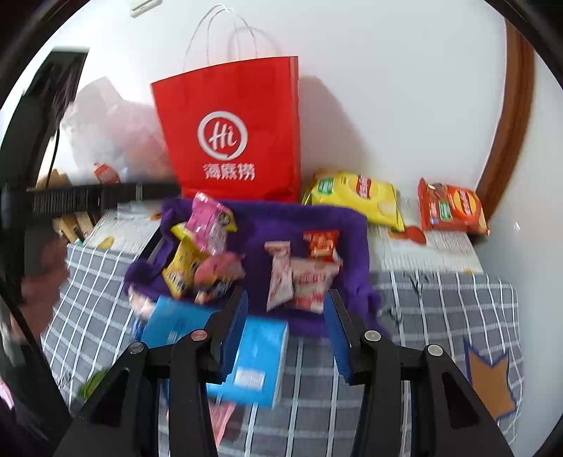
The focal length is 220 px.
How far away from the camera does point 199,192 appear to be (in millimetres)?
349

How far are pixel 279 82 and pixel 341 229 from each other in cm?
23.4

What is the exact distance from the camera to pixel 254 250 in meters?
0.332

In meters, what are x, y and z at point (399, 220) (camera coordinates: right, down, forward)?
(0.205, -0.031, 0.353)

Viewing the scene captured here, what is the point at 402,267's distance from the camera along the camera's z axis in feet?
0.990

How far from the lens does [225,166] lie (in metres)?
0.338

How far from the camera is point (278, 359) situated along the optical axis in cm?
17.2

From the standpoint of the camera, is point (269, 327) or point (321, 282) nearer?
point (269, 327)

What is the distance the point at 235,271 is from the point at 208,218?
99mm

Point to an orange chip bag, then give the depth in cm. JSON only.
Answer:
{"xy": [450, 207], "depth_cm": 34.9}

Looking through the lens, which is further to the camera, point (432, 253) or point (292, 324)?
point (432, 253)

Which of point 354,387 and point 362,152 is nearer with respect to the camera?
point 354,387

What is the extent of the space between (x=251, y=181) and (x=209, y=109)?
14.0 centimetres

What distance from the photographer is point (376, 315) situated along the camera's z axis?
0.772 ft

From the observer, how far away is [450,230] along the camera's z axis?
361mm

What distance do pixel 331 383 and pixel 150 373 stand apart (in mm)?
206

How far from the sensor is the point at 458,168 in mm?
363

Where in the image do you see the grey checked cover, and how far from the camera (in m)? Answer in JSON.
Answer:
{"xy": [440, 309], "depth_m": 0.241}

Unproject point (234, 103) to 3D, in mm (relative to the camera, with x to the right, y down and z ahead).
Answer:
(-71, -188, 255)

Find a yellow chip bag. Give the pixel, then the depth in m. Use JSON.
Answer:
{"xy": [355, 197], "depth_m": 0.366}
